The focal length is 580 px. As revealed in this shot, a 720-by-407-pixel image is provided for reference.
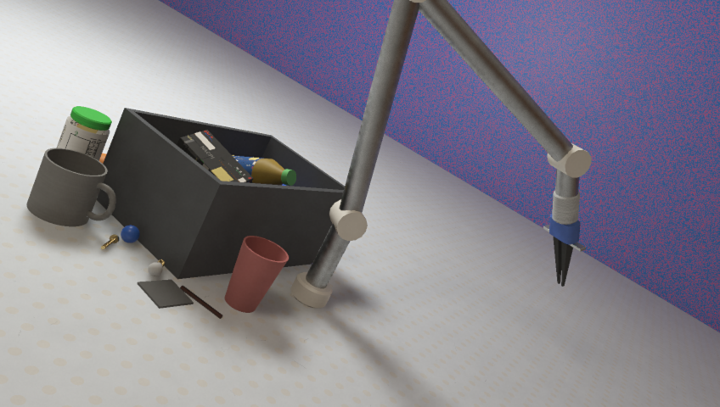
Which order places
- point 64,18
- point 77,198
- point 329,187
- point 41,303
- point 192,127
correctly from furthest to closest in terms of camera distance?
point 64,18, point 329,187, point 192,127, point 77,198, point 41,303

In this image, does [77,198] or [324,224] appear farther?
[324,224]

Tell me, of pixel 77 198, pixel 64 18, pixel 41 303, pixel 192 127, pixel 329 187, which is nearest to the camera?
pixel 41 303

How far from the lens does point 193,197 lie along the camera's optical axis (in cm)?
89.0

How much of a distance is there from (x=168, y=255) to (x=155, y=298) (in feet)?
0.354

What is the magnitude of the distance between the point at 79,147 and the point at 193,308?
0.341 m

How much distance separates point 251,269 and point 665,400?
1180 mm

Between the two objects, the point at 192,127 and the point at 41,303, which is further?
the point at 192,127

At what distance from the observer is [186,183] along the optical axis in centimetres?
89.9

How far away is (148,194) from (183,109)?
0.959 metres

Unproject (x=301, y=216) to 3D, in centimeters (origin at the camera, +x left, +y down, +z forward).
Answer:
(10.7, 2.4, 107.8)

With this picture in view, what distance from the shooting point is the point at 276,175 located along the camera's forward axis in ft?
3.613

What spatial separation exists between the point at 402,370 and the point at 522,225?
2.043 meters

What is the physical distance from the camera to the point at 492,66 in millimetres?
944

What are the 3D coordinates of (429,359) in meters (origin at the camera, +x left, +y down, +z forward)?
(-0.126, 0.284, 1.063)

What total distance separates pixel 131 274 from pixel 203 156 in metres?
0.236

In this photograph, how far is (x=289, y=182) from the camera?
1098mm

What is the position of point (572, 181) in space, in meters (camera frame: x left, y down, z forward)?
(-0.390, -0.040, 1.072)

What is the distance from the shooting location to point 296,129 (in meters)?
2.397

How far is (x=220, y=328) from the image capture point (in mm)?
837

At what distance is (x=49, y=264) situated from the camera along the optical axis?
0.784 m

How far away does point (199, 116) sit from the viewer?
184.9cm

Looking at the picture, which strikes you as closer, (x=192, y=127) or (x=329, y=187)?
(x=192, y=127)
